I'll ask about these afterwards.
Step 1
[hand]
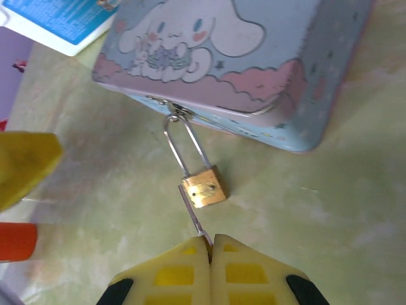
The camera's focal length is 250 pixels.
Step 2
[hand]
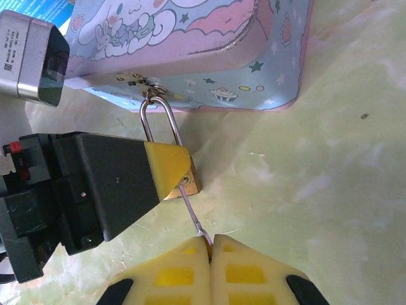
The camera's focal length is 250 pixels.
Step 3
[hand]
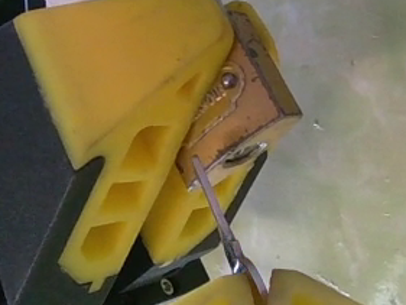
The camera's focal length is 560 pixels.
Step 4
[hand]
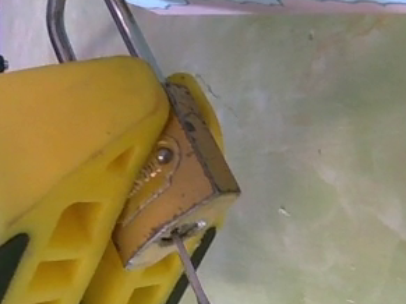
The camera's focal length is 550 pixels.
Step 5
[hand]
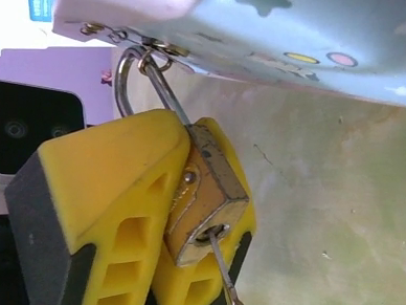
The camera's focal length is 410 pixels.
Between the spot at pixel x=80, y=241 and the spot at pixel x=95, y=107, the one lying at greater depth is the spot at pixel x=95, y=107.
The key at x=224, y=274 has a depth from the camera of 11.0cm.
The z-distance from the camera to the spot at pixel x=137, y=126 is 10.7cm.
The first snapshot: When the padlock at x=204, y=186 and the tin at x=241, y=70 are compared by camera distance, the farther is the padlock.
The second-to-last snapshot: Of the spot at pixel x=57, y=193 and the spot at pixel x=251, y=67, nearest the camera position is the spot at pixel x=57, y=193.
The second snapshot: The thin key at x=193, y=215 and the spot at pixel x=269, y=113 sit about 8.7cm from each other.
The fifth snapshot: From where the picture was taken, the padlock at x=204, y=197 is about 9.9cm away.
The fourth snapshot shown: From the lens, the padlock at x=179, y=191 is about 9.9cm away.
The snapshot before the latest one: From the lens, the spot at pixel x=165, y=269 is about 12.8cm away.
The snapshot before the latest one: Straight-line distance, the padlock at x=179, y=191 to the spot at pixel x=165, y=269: 3.5cm.
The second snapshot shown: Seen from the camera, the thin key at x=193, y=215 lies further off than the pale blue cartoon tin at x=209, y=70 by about 5.9cm.
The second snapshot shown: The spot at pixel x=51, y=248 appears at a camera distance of 12.6cm.
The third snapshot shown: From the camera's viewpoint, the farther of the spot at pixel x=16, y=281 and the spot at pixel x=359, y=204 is the spot at pixel x=359, y=204.
